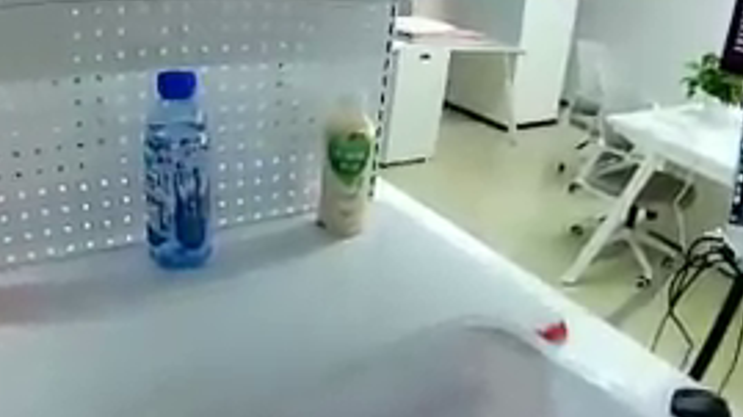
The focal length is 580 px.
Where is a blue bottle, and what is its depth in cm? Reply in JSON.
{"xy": [175, 144], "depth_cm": 56.1}
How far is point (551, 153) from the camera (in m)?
4.074
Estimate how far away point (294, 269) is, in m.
0.641
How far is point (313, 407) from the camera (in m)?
0.387
